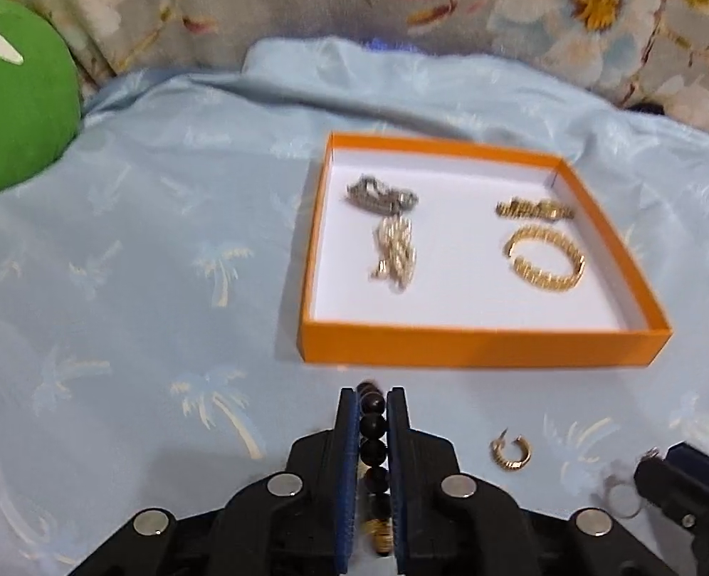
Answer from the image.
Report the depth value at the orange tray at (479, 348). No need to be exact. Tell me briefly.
Looks like 203 millimeters.

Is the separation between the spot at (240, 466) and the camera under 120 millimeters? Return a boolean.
false

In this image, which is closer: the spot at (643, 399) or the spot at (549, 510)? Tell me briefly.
That's the spot at (549, 510).

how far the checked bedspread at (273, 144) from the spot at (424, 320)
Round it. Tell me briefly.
I can't spot any checked bedspread.

